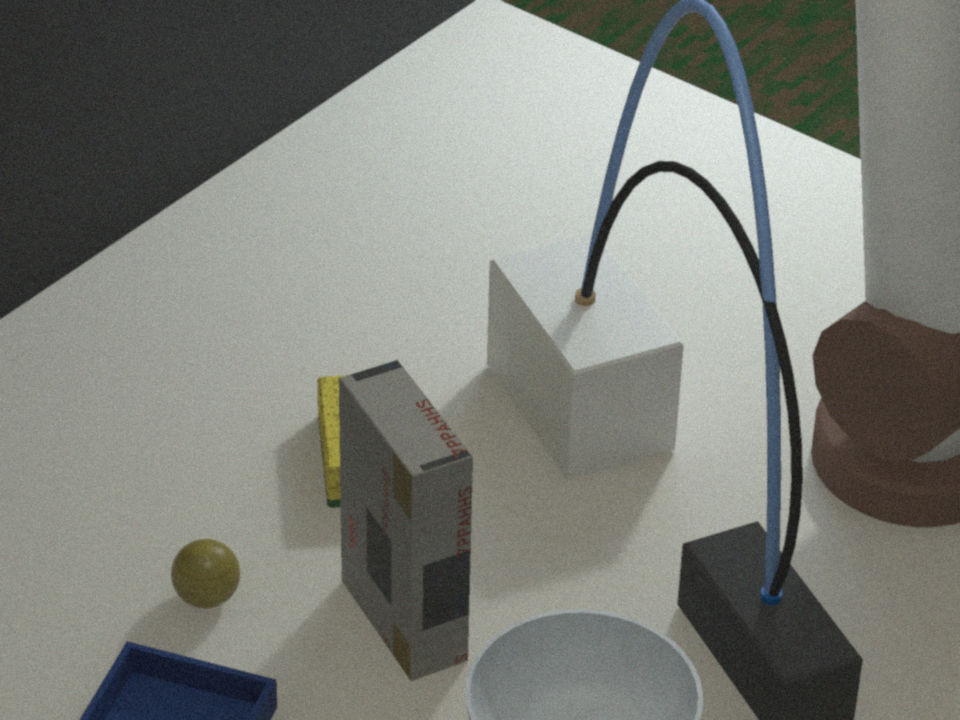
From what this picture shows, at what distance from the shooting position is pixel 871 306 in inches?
71.97

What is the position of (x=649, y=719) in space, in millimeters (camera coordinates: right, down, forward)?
(100, 212, 1726)

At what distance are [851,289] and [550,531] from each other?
336mm

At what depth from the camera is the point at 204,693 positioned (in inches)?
68.70

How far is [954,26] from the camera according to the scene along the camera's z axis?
1.699 meters

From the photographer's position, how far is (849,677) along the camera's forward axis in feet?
5.616

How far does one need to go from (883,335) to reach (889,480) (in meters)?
0.107

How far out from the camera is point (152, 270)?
206.6 cm

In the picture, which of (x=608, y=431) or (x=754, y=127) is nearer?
(x=754, y=127)

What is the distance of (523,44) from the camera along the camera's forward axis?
7.541 ft

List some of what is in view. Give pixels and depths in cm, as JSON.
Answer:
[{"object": "ball", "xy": [205, 573], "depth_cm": 177.7}]

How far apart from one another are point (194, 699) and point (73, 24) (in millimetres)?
486

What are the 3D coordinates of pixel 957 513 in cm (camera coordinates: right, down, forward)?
(30.5, 9.8, 186.7)

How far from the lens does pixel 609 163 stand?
6.062 ft

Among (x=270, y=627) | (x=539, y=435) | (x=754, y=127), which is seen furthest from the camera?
(x=539, y=435)

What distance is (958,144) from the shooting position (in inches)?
68.58

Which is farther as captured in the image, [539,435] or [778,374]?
[539,435]

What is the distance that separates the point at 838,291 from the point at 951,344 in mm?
262
